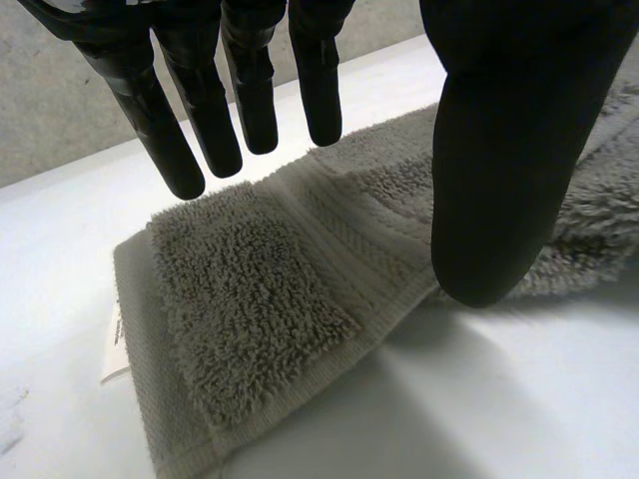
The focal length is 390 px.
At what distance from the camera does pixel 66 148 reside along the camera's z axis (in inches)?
24.03

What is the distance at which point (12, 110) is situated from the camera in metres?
0.566

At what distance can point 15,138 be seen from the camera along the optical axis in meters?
0.579

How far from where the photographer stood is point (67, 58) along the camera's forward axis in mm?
572

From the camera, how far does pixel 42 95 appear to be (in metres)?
0.574

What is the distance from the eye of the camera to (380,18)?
75.5cm

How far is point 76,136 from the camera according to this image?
0.611 meters

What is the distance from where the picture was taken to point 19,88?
1.839 feet
